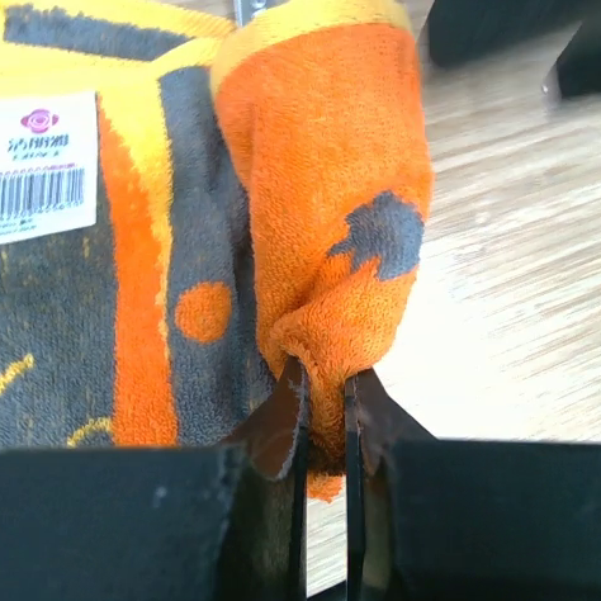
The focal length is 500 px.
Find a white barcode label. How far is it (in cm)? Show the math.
Position in the image: (34, 146)
Edge pixels: (29, 98), (29, 237)
Size in the image = 237 - 98 = 139 px
Physical size: about 4.1 cm
Distance = focal length * physical size / size in the image = 500 * 4.1 / 139 = 14.7 cm
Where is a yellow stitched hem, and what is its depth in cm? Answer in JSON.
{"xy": [297, 18], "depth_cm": 13.0}
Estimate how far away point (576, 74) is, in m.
0.14
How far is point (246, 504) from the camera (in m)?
0.04
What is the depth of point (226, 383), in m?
0.15
